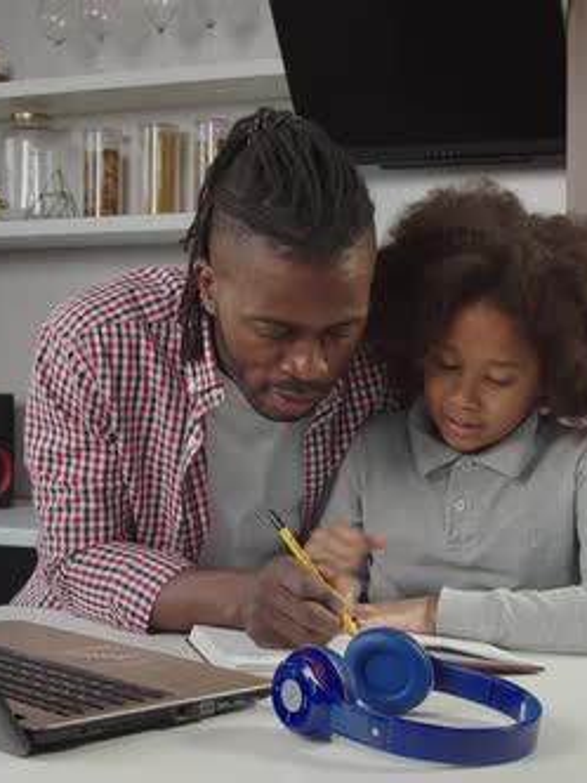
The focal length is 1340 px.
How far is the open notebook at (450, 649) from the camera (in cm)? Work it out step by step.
Endpoints: (192, 649), (543, 665)
Real size ≈ 27.8 cm
Apparent size = √((543 − 192)² + (665 − 649)²) = 351 px
Distance = focal length × real size / apparent size = 1340 × 27.8 / 351 = 106.1 cm
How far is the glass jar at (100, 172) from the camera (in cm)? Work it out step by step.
Endpoints: (102, 127), (102, 217)
Real size ≈ 20.4 cm
Apparent size = 217 − 127 = 90 px
Distance = focal length × real size / apparent size = 1340 × 20.4 / 90 = 303.7 cm
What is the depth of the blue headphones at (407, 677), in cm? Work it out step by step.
Endpoints: (275, 668), (540, 721)
Real size ≈ 16.5 cm
Apparent size = √((540 − 275)² + (721 − 668)²) = 270 px
Distance = focal length × real size / apparent size = 1340 × 16.5 / 270 = 81.9 cm
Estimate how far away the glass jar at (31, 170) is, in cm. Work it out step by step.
Endpoints: (29, 110), (25, 217)
Real size ≈ 25.0 cm
Apparent size = √((29 − 25)² + (217 − 110)²) = 107 px
Distance = focal length × real size / apparent size = 1340 × 25.0 / 107 = 313.1 cm
